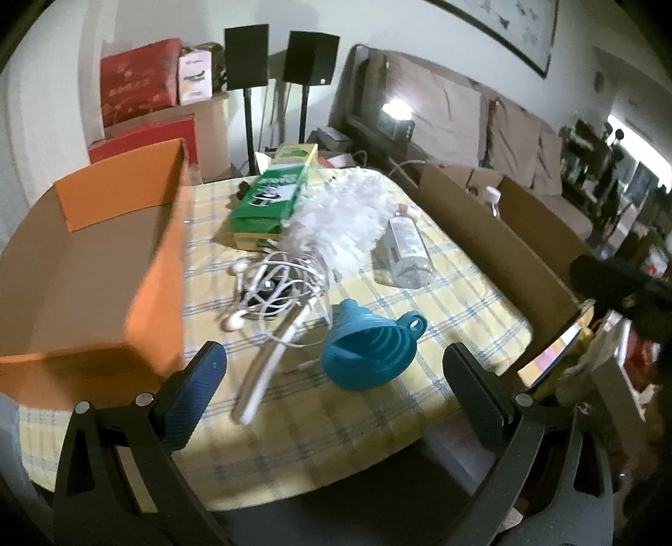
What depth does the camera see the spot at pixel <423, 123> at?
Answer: Its depth is about 83.4cm.
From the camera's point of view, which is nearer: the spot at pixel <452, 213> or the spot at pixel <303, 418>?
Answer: Going with the spot at pixel <303, 418>.
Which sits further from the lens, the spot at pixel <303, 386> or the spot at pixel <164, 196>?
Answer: Farther: the spot at pixel <164, 196>
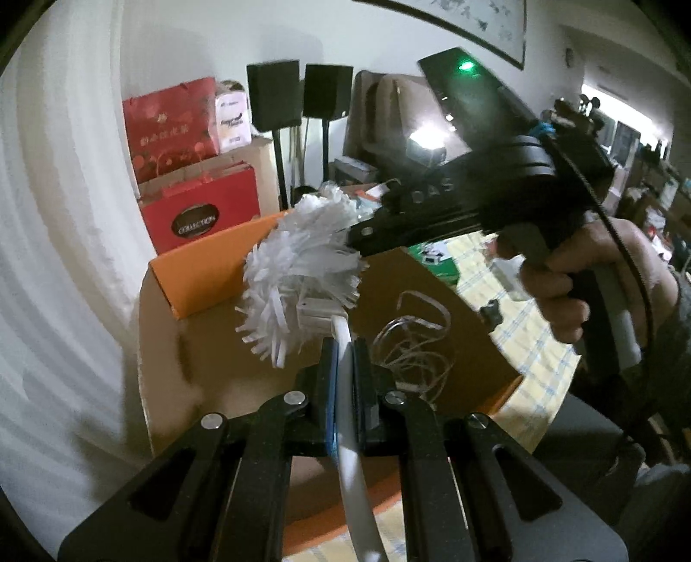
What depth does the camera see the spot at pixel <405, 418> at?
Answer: Its depth is about 6.7cm.
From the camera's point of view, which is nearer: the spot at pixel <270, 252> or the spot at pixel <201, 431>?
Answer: Going with the spot at pixel <201, 431>.
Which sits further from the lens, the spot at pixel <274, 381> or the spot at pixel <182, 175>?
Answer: Farther: the spot at pixel <182, 175>
